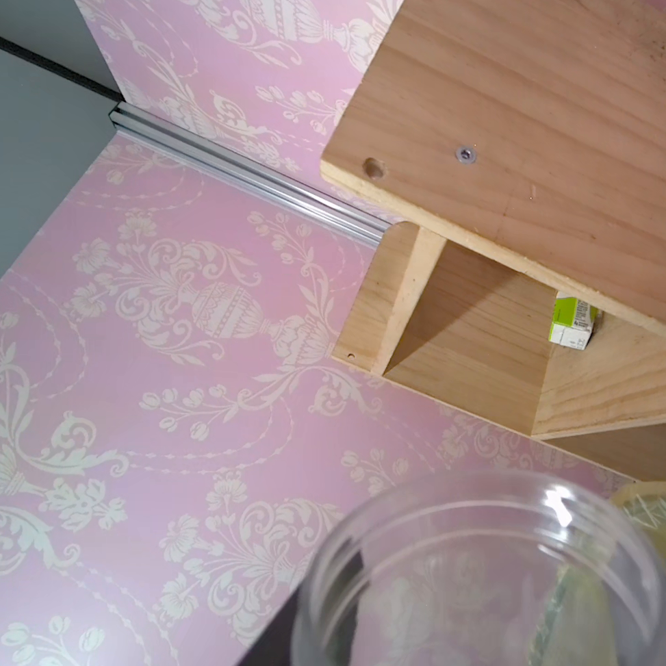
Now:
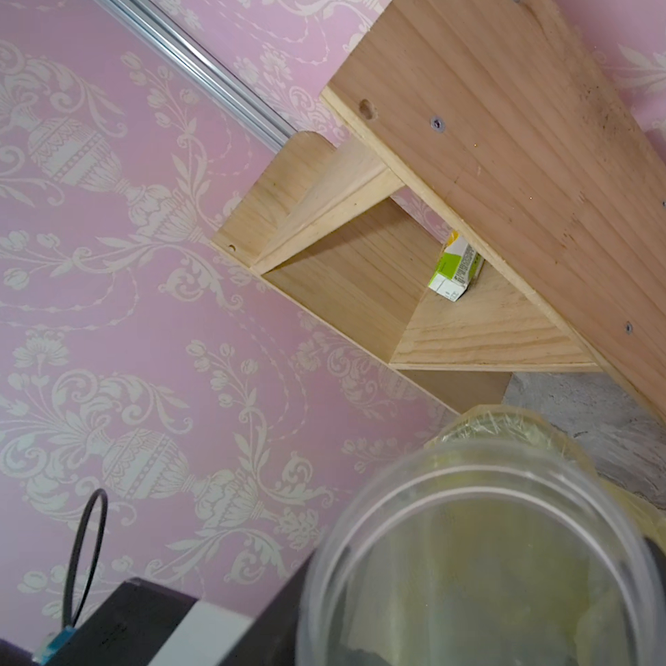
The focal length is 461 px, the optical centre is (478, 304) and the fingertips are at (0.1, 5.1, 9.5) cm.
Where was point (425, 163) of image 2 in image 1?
[459, 205]
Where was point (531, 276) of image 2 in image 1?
[642, 301]
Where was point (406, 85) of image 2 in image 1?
[416, 124]
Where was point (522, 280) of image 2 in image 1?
[630, 309]
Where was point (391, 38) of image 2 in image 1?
[389, 81]
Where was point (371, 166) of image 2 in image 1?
[418, 231]
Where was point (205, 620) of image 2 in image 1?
out of view
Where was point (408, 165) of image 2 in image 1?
[438, 214]
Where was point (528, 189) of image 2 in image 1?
[608, 191]
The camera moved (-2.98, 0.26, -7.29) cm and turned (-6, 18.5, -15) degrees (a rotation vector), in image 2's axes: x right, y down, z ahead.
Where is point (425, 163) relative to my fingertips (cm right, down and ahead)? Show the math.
Same point in image 1: (459, 205)
Lens distortion: small
With the camera's turn undone = (459, 205) rotated by (6, -18.5, 15) degrees = (338, 123)
Parallax in x = 338 − 425 = -87 px
Pixels from centre = 338 − 478 = -140 px
Depth = (focal length × move right − pixels from centre × move ahead) / parallax = (461 × (-2.98) − (-140) × (-7.29)) / (-87) = (-1373.78 − 1020.6) / (-87) = -2394.38 / (-87) = 27.5 cm
Right of the camera ≈ -3.2 cm
Down from the camera ≈ -7.8 cm
From the fingertips = (right, down, depth) − fingertips = (-3.2, -7.8, 27.5) − (0.1, 5.1, 9.5) = (-3.3, -12.9, 18.0) cm
Would the fingertips close on that exact spot? no
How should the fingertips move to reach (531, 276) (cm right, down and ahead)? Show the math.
Same point in image 1: (642, 301)
Lens distortion: small
With the camera's turn undone = (642, 301) rotated by (6, -18.5, 15) degrees = (490, 276)
Parallax in x = 490 − 531 = -41 px
Pixels from centre = 490 − 478 = 12 px
Depth = (focal length × move right − pixels from centre × move ahead) / parallax = (461 × (-2.98) − 12 × (-7.29)) / (-41) = (-1373.78 − (-87.48)) / (-41) = -1286.3 / (-41) = 31.4 cm
Right of the camera = (x − centre x) × depth / focal length = (531 − 478) × 31.4 / 461 = 3.6 cm
Down from the camera = (y − centre y) × depth / focal length = (276 − 304) × 31.4 / 461 = -1.9 cm
From the fingertips = (right, down, depth) − fingertips = (3.6, -1.9, 31.4) − (0.1, 5.1, 9.5) = (3.5, -7.0, 21.9) cm
Would the fingertips close on that exact spot? no
